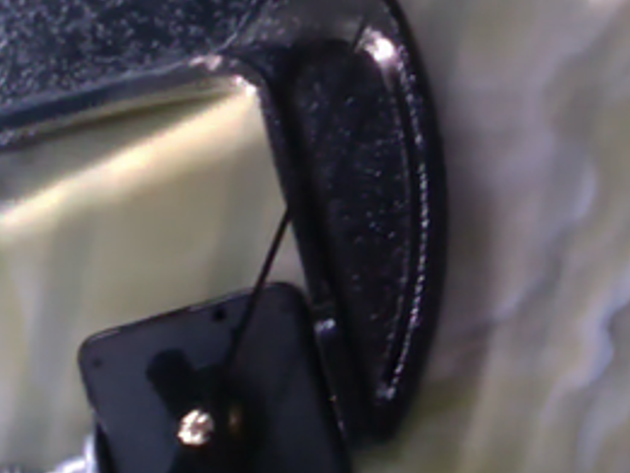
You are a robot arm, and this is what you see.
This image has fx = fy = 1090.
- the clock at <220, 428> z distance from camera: 24.5 cm
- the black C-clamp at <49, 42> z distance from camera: 27.3 cm
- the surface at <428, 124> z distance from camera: 26.1 cm
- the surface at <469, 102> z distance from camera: 27.7 cm
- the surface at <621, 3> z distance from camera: 27.3 cm
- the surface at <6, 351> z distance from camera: 28.5 cm
